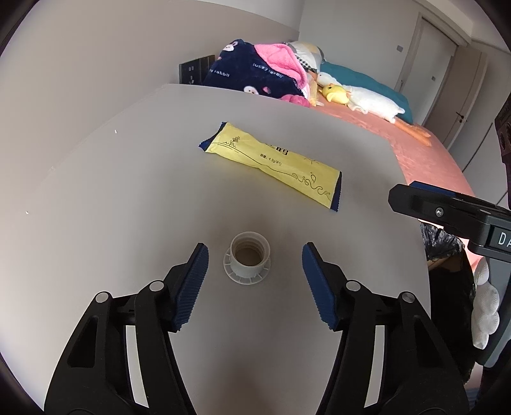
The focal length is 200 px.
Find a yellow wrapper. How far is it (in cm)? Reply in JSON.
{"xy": [309, 176], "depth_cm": 18.0}
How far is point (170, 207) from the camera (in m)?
0.158
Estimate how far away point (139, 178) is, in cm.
17.3
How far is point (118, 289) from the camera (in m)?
0.106
